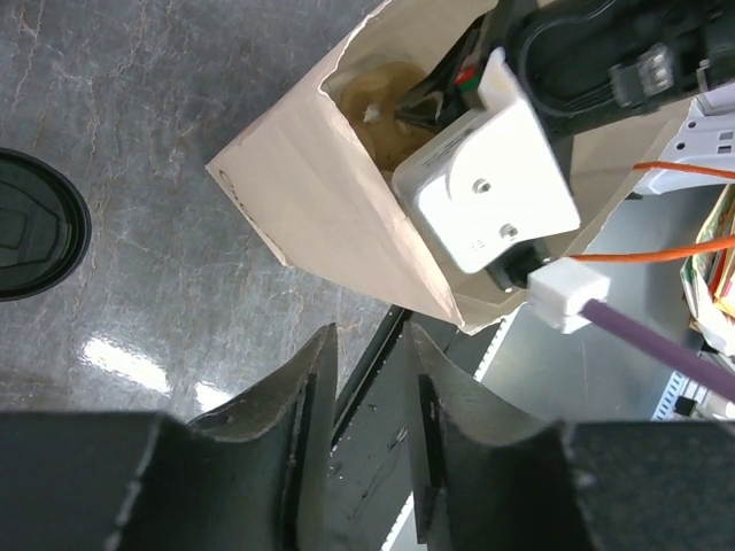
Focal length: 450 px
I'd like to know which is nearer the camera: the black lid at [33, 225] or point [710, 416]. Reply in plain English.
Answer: The closer one is the black lid at [33, 225].
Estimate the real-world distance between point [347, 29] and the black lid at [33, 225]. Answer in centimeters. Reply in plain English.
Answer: I'd say 32 cm.
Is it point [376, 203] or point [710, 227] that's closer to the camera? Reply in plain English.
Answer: Point [376, 203] is nearer the lens.
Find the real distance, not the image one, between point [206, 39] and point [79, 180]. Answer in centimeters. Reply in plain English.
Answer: Around 16 cm, point to point.
